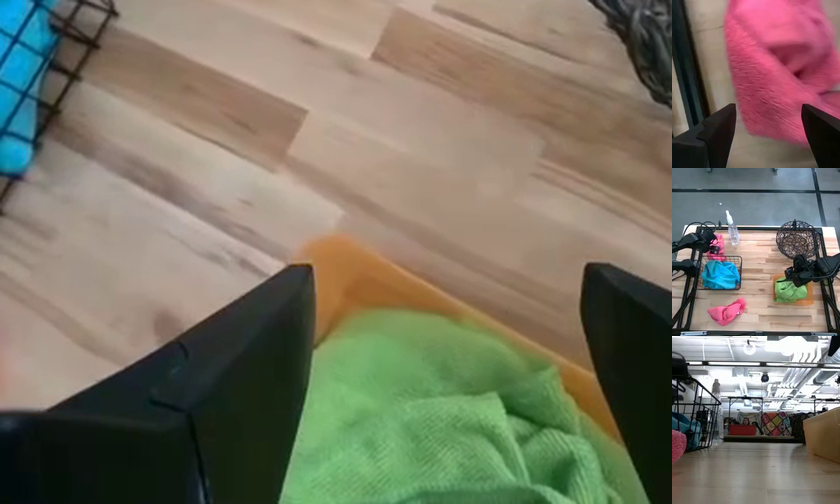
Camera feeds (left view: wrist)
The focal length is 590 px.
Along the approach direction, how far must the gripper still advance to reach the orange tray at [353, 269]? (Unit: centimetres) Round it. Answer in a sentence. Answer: The gripper's remaining advance to be level with the orange tray at [353, 269] is 18cm.
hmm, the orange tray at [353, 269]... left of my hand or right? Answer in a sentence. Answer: Relative to the gripper, the orange tray at [353, 269] is on the left.
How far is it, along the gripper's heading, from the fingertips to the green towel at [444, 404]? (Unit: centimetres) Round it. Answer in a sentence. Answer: For the fingertips to be even with the green towel at [444, 404], the arm must advance 11cm.
